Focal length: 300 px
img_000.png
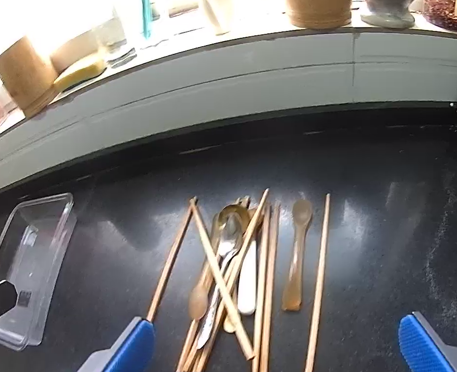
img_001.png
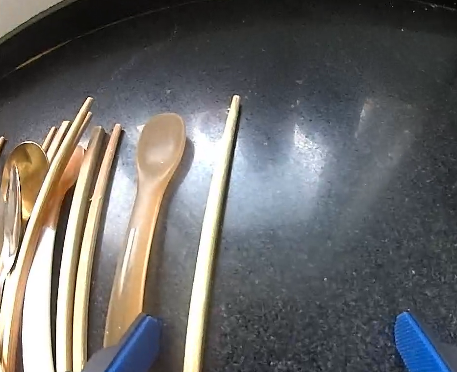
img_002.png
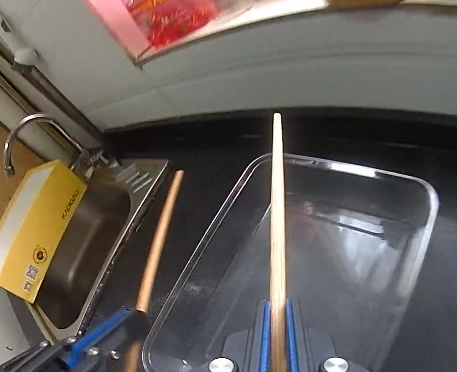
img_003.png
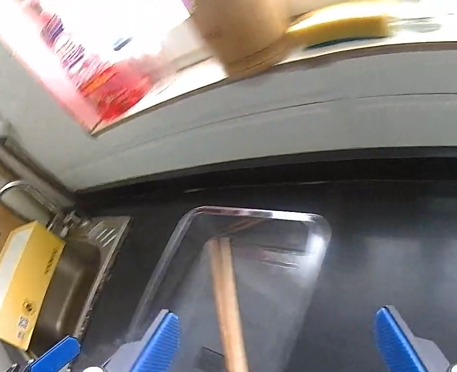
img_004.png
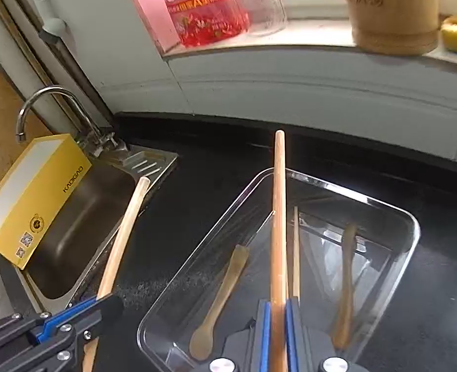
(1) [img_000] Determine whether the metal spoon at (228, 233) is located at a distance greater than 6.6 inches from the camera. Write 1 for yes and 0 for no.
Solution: 1
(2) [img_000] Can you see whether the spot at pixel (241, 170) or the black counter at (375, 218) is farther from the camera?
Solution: the spot at pixel (241, 170)
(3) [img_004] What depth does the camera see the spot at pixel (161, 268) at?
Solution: 16 inches
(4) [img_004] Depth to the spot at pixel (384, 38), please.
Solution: 9 inches
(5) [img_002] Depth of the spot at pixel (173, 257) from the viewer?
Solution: 15 inches
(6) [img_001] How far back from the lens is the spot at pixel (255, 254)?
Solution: 5 inches
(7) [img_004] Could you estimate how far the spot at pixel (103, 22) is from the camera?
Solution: 19 inches
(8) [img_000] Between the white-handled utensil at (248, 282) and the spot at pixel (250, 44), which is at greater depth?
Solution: the spot at pixel (250, 44)
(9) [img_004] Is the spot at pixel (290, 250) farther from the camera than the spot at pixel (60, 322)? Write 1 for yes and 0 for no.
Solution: 1
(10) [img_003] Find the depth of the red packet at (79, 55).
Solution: 16 inches
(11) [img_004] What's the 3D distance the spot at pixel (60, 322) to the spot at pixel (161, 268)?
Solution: 10 inches
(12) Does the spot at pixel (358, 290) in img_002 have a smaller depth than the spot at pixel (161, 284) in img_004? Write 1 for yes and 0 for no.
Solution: 1
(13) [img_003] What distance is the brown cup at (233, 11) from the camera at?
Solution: 10 inches
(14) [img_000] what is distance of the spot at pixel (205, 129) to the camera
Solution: 19 inches
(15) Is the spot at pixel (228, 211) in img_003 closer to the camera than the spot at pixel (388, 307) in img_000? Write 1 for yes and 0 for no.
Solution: 0
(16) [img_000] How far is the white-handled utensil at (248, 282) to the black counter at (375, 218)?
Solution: 7 inches
